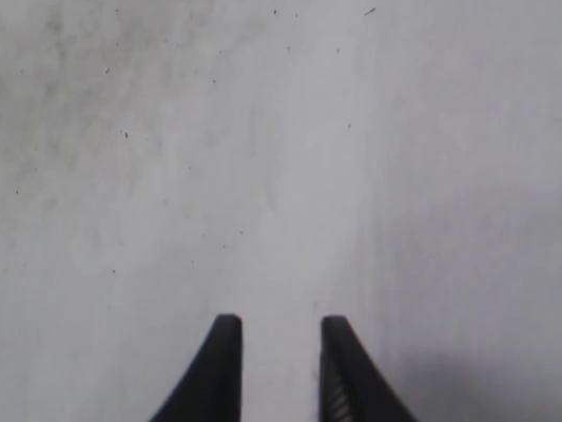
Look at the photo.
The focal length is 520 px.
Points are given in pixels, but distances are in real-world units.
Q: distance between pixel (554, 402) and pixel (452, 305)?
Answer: about 3.2 centimeters
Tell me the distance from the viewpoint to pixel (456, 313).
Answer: about 14.5 centimeters
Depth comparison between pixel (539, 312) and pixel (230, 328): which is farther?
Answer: pixel (539, 312)
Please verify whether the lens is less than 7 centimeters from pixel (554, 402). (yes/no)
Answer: no
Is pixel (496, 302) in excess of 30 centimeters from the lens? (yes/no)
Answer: no
